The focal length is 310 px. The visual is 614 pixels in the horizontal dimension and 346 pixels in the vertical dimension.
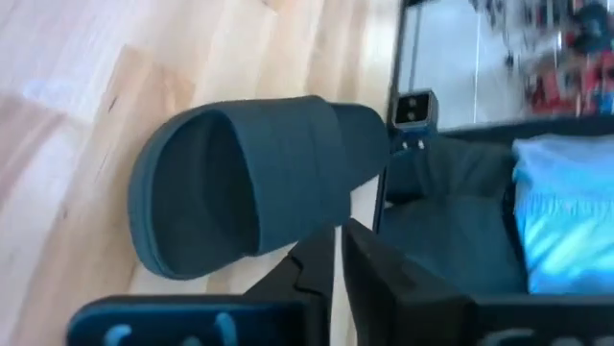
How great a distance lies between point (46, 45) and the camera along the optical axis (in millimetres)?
140

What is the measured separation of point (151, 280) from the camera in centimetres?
17.2

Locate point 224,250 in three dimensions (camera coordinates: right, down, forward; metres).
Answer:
(-0.049, 0.043, 0.178)

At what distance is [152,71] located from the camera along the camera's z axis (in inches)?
6.88

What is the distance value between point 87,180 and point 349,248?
0.14 metres

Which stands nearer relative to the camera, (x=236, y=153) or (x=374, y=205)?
(x=236, y=153)

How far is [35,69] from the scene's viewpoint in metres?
0.14

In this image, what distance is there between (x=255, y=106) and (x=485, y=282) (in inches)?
11.85

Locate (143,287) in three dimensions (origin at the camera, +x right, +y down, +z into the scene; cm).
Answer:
(-9.1, 6.1, 16.9)

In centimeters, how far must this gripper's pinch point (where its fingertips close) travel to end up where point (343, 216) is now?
10.0

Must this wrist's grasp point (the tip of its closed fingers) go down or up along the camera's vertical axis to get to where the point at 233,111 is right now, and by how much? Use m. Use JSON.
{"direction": "up", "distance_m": 0.055}

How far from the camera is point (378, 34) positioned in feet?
1.22

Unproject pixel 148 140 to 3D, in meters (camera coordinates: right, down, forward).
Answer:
(-0.088, -0.019, 0.169)

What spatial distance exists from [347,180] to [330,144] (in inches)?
1.06

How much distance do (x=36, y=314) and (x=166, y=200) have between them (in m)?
0.07

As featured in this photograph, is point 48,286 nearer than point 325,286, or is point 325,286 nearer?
point 325,286

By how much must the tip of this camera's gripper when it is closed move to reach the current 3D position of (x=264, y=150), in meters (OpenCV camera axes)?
(-0.035, -0.033, 0.064)

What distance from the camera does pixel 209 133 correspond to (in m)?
0.17

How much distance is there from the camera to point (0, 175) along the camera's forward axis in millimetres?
129

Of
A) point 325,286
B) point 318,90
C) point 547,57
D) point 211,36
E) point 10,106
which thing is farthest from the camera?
point 547,57

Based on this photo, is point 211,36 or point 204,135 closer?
point 204,135

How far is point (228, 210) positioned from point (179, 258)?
36 millimetres

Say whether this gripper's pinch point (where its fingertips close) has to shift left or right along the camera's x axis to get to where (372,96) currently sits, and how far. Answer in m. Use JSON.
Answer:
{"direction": "right", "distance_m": 0.062}

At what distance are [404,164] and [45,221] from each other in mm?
352

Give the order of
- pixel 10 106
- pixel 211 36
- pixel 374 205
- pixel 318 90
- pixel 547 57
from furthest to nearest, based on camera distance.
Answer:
pixel 547 57 > pixel 374 205 > pixel 318 90 > pixel 211 36 > pixel 10 106

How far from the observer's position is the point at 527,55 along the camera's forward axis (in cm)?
432.8

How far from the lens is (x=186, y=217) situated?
163mm
